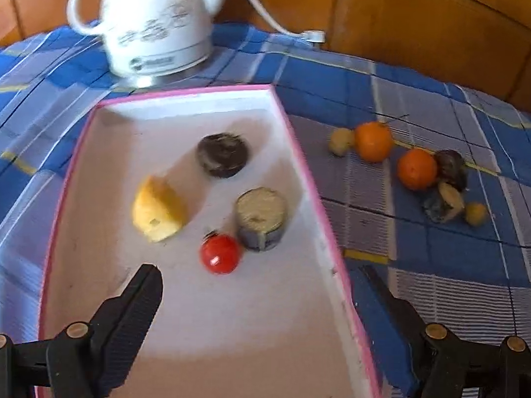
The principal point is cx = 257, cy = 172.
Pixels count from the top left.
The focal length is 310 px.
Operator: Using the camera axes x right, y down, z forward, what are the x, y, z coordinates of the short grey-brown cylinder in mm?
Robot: (3, 21, 197)
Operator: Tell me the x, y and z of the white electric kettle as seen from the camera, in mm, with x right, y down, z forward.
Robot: (-116, -197, 298)
